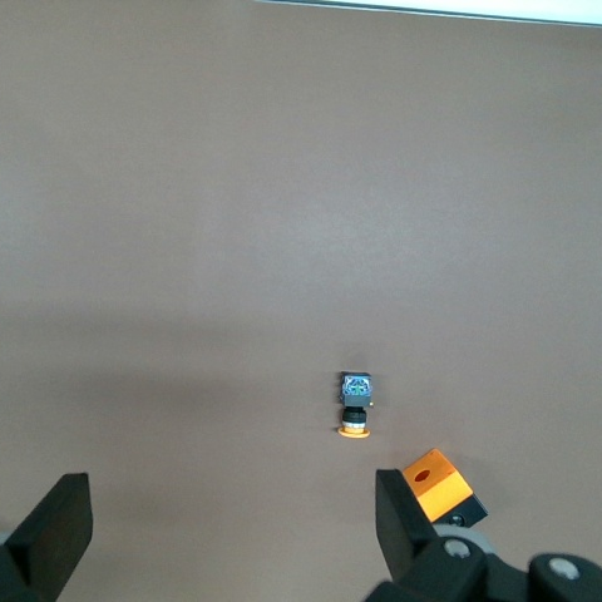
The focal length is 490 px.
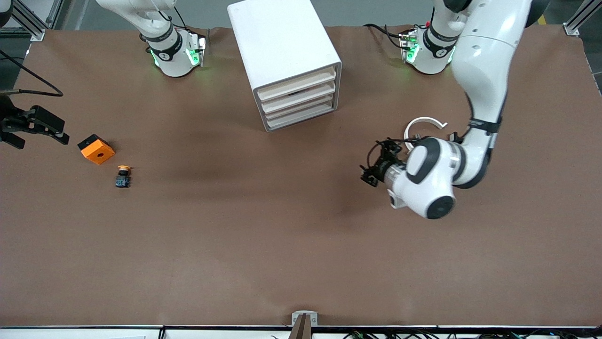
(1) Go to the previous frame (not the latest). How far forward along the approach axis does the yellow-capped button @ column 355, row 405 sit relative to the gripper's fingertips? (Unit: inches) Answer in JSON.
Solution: {"estimate_in": 16.3}
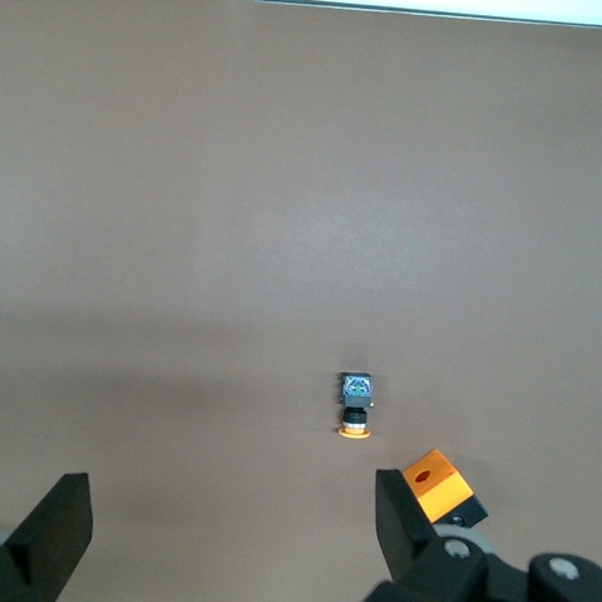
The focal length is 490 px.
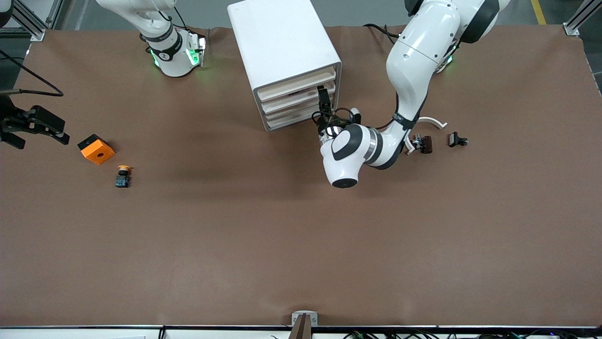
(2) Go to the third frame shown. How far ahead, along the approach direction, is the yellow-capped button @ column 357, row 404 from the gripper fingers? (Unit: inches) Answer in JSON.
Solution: {"estimate_in": 16.3}
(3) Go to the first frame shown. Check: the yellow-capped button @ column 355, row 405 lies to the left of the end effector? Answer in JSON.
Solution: {"estimate": false}
